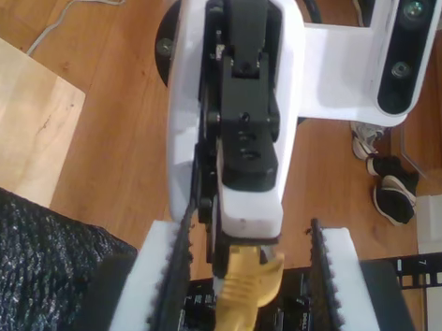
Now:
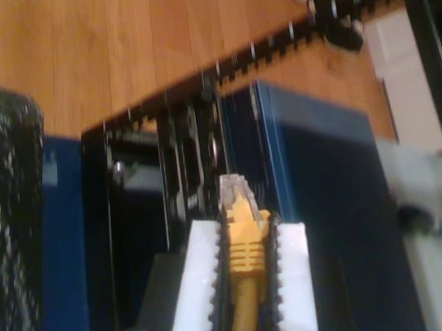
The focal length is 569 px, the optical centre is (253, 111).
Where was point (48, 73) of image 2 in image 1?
[115, 177]
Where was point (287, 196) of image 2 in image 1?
out of view
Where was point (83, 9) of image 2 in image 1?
[163, 125]
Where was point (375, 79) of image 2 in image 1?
[416, 253]
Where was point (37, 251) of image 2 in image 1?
out of view
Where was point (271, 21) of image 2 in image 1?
[328, 171]
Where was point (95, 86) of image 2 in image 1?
[153, 199]
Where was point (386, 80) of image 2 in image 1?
hidden
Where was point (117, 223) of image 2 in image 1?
out of view
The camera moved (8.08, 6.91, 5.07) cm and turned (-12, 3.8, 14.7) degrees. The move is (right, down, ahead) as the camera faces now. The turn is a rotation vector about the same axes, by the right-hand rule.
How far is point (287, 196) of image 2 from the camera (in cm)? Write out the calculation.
Same point in image 1: out of view, so can't triangulate
Depth by eye ~ 49.0 cm
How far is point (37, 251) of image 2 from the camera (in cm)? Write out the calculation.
Same point in image 1: out of view, so can't triangulate
Depth by eye ~ 53.6 cm
